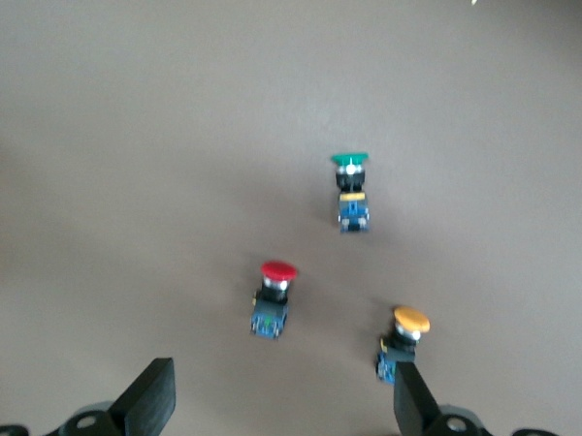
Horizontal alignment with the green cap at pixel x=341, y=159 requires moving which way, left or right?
Going by the photo, right.
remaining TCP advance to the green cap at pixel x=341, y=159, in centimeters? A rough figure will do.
Around 22 centimeters to go.
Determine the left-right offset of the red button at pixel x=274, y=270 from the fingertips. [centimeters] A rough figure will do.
Best guess: 3 centimeters left.
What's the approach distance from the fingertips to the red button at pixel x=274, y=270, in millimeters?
That'd be 235 millimeters.
